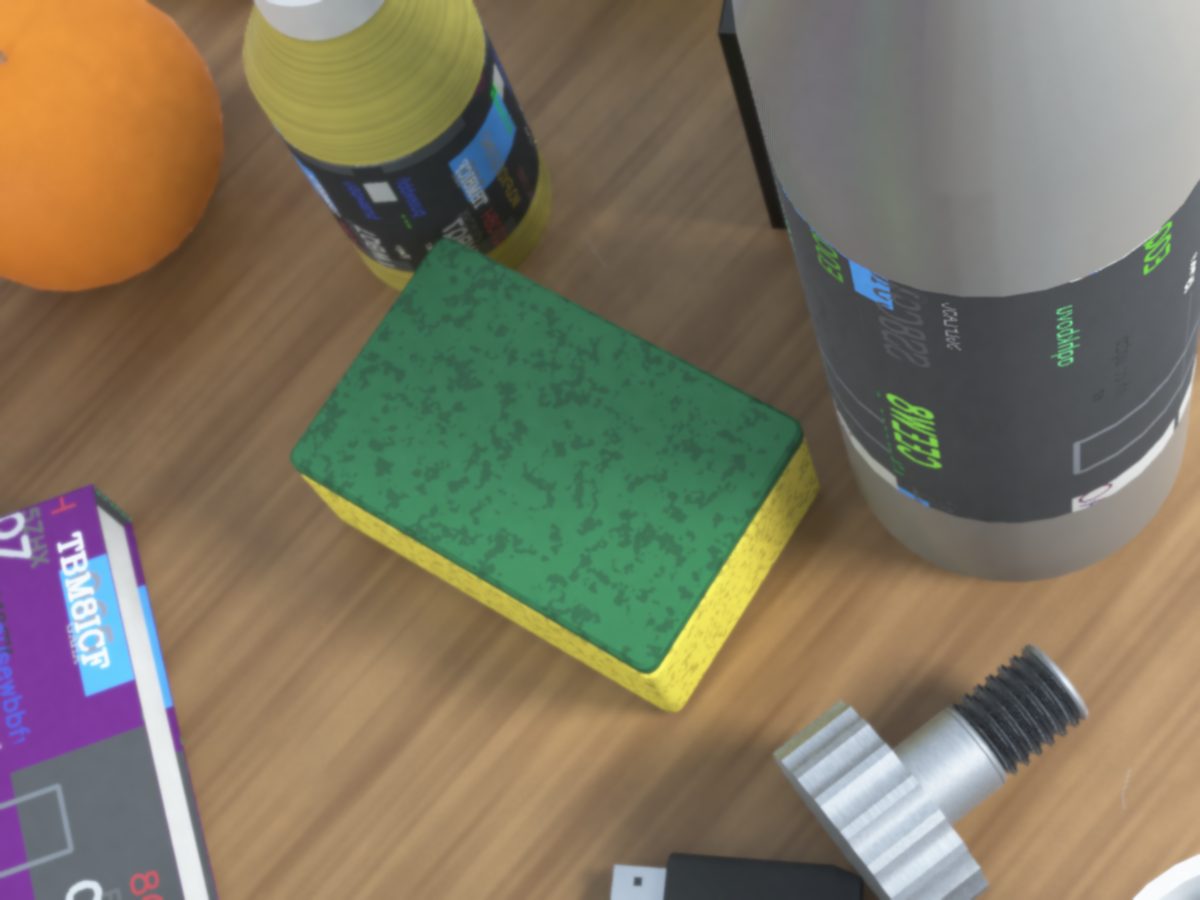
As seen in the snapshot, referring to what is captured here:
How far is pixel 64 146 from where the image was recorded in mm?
515

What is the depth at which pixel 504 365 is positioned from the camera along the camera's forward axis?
1.644 feet

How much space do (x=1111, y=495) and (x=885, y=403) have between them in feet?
0.215

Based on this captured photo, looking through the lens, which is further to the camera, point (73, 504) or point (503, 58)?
point (503, 58)

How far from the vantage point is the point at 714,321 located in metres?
0.538

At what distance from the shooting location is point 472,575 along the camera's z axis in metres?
0.493

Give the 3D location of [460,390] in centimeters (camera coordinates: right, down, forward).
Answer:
(-3.1, -1.3, 50.1)

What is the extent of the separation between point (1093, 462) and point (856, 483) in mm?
85

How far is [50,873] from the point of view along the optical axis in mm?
494

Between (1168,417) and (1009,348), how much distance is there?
0.082m

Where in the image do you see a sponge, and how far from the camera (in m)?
(561, 470), 0.489 m

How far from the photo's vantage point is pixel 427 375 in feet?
1.654

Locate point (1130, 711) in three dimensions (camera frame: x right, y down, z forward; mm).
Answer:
(113, 56, 486)

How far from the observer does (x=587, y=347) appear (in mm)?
499

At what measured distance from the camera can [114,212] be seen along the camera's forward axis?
52.5cm

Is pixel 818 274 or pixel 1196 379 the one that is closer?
pixel 818 274

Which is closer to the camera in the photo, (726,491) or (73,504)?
(726,491)

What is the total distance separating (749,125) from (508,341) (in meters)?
0.071
